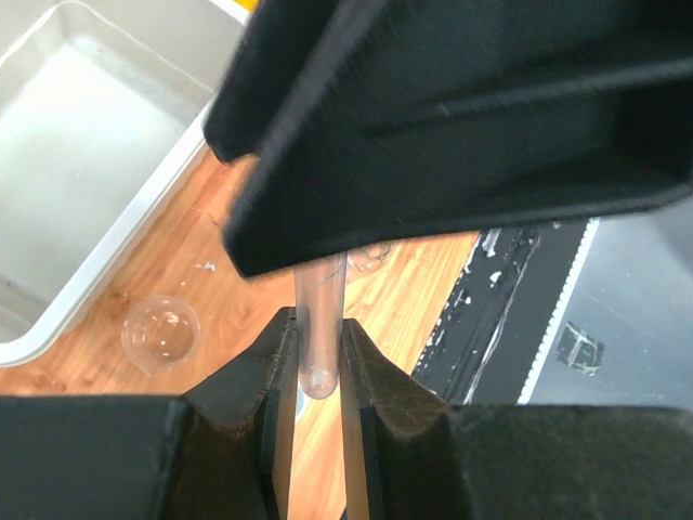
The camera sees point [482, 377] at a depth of 49.2 centimetres.
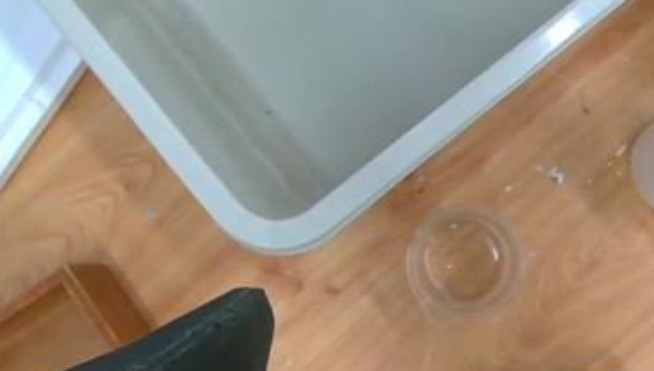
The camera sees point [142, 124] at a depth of 32.1 centimetres.
